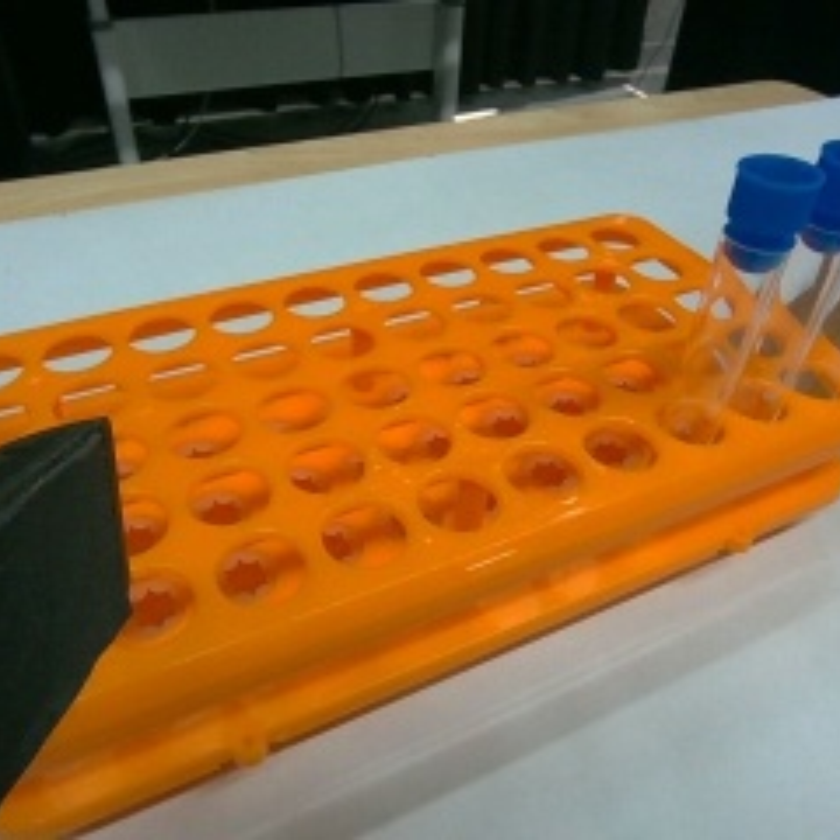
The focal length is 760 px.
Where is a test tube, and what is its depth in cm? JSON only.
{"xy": [775, 183], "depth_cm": 14.4}
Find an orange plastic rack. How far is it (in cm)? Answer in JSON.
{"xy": [411, 481], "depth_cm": 17.2}
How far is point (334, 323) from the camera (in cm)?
22.0
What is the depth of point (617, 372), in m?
0.21
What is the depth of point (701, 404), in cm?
18.6
